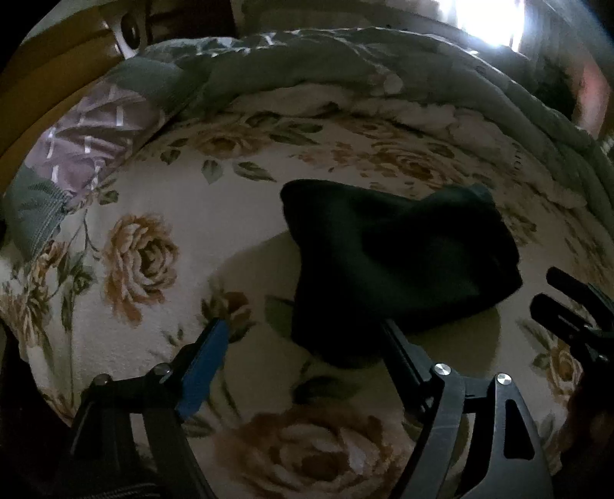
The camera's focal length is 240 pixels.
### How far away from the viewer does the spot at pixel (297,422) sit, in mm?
It's roughly 145mm from the lens.

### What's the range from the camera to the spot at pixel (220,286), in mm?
The spot at pixel (220,286) sits about 219mm away.

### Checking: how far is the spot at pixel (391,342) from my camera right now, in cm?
I'd say 9.5cm.

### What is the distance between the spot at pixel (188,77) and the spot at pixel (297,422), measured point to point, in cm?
I'd say 69.3cm.

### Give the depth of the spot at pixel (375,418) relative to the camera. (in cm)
Estimated at 14.5cm.

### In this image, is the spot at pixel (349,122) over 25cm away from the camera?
yes

